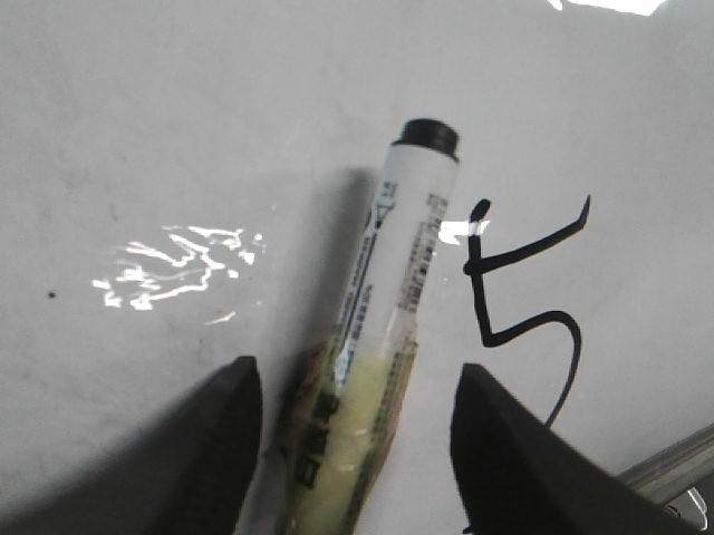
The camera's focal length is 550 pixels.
Is the distance from the camera to the point at 691,178 greater than the distance to the point at 242,305?
1) Yes
2) No
1)
which is deeper the point at 544,273 or the point at 533,428
1) the point at 544,273
2) the point at 533,428
1)
What distance separates the white marker at 391,323 from the camera?
1) 11cm
2) 5cm
1)
How far off is the point at 47,327 from whoever took this picture?
1) 10cm
2) 16cm
1)
Give me the range from the camera to the point at 232,478.
1) 28cm
2) 16cm
3) 10cm
3)
The white marker at 391,323 from the point at 232,478, distance?
1) 4cm
2) 2cm
3) 3cm
1)
The point at 406,276 is how far from the camera?
1) 19cm
2) 11cm
3) 4cm
4) 7cm
2)
